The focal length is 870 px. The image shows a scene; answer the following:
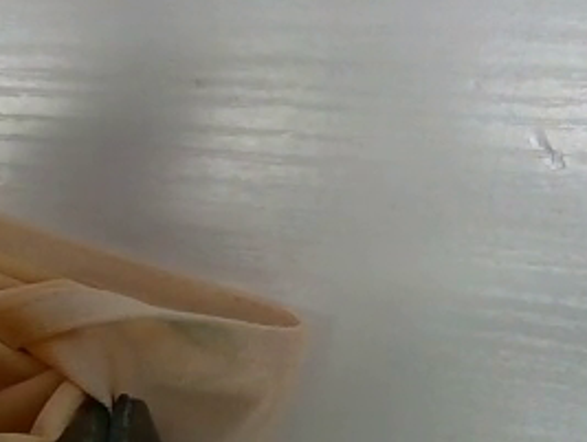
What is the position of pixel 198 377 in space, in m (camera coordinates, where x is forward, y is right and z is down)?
(0.147, -0.016, 0.027)

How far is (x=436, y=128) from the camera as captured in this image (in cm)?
15.8

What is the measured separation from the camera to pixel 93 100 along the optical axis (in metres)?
0.165

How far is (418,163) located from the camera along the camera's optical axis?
158 millimetres

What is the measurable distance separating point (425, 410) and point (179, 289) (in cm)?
5.0

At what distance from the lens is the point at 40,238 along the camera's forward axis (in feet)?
0.537

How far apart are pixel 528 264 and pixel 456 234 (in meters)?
0.013

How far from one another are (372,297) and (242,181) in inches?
1.25

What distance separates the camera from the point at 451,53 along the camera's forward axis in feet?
0.514

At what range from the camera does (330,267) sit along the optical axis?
0.161 metres

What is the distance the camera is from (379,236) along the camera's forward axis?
0.160 m

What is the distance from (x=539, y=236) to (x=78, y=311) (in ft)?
0.261

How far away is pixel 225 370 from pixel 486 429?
0.160ft

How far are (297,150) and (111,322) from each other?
0.046 meters

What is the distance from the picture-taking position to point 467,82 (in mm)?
157

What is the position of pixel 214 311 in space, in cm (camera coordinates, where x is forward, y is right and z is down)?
(16.1, -1.5, 1.7)

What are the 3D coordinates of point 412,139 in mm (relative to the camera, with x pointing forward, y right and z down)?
(158, 20, -14)

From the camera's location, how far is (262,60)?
16.0 cm
